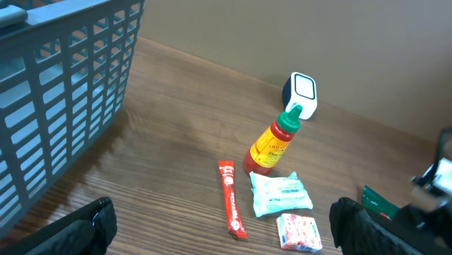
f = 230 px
Prompt: If you set aside whichever of the red sauce bottle at pixel (265,151) and the white barcode scanner is farther from the camera, is the red sauce bottle at pixel (265,151) what remains?
[A] yes [B] no
Response: [A] yes

Prompt: Scanning this photo from bottom to top, which of the red sauce bottle at pixel (265,151) or the white barcode scanner do you reach last?
[A] the red sauce bottle [B] the white barcode scanner
Response: [B] the white barcode scanner

Prompt: Imagine walking toward the camera from a point far beyond both objects along its line of sight. Which would you reach first, the white barcode scanner or the red sauce bottle at pixel (265,151)?
[A] the white barcode scanner [B] the red sauce bottle
Response: [A] the white barcode scanner

